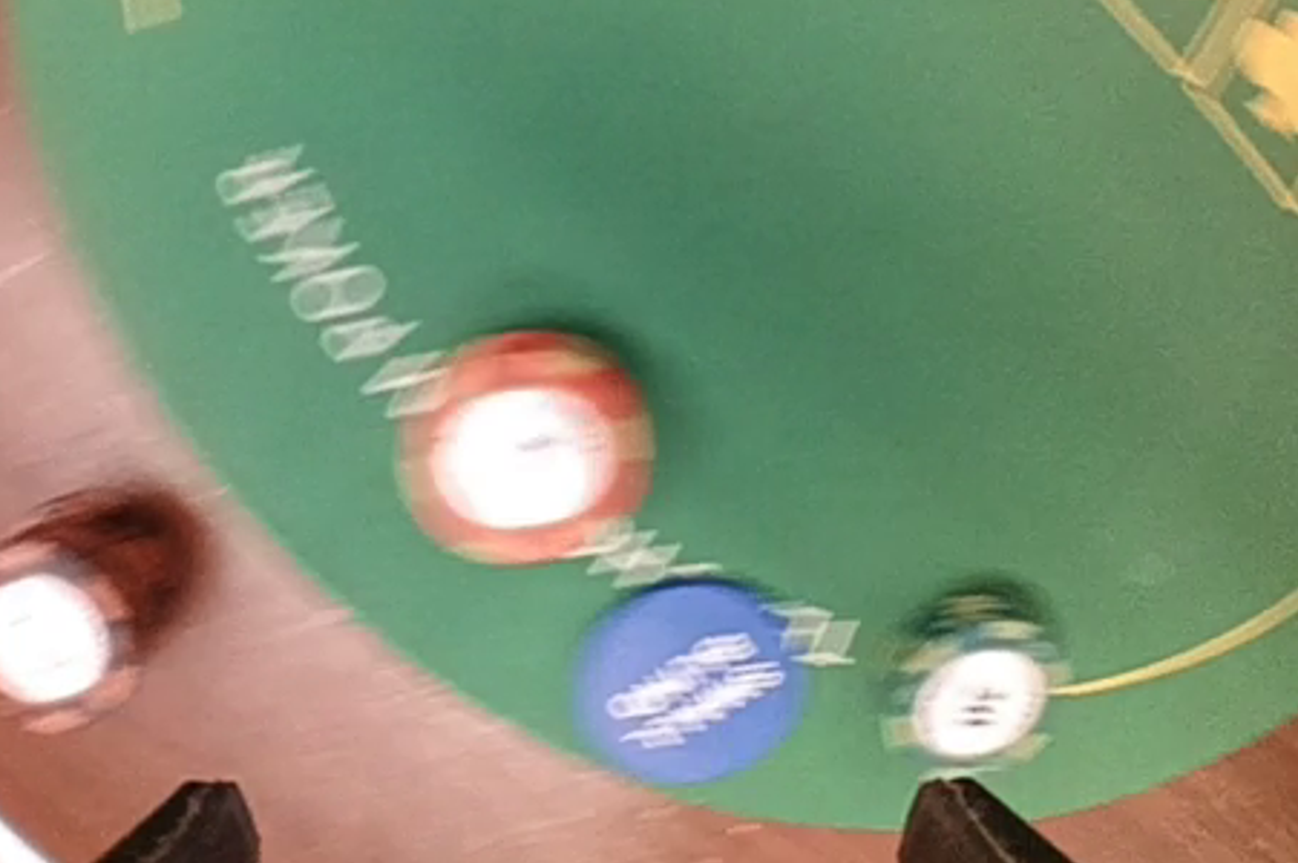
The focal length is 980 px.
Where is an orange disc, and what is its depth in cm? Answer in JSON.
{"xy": [528, 461], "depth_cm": 17.6}
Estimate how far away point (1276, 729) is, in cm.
20.6
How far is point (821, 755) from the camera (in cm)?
20.3
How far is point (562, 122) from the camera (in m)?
0.191
